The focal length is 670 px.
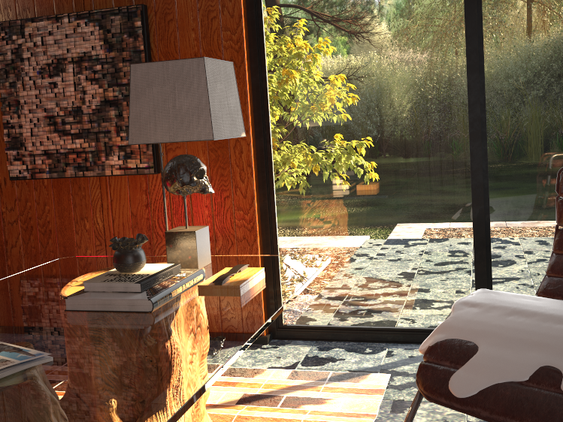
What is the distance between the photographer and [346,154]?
10.8 feet

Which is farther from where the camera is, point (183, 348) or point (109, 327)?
point (109, 327)

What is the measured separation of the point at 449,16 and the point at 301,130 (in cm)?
90

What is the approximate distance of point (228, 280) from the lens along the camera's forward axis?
2.04 metres

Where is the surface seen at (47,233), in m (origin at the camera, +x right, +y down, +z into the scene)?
(-1.31, 0.13, 3.77)

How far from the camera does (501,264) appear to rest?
3.22 meters

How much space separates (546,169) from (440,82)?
2.09 feet

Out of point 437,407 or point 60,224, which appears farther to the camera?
point 60,224

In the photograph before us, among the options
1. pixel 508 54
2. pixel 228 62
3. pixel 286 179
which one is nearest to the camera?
pixel 228 62

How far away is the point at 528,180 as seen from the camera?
3.12 m

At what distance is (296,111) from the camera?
11.0 feet

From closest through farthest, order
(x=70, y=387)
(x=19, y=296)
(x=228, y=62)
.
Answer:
(x=70, y=387) < (x=19, y=296) < (x=228, y=62)

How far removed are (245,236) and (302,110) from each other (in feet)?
2.31

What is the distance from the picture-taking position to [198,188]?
2.35 metres

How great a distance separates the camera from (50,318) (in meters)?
1.87

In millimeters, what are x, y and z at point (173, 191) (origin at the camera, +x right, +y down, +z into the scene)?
(-384, -69, 2370)

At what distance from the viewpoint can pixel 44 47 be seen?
3.53 m

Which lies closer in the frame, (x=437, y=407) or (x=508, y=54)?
(x=437, y=407)

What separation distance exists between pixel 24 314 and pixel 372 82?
77.6 inches

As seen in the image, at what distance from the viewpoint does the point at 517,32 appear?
3.04 meters

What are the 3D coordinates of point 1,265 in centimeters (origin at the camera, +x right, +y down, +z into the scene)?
(-162, 31, 389)

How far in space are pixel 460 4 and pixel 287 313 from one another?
1.76 m

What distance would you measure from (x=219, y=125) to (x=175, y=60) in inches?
10.3
